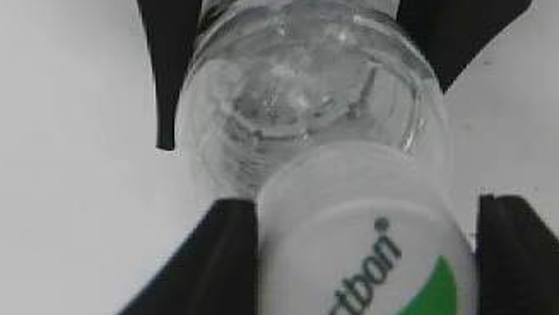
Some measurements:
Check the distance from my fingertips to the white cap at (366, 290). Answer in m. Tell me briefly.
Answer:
0.010 metres in a straight line.
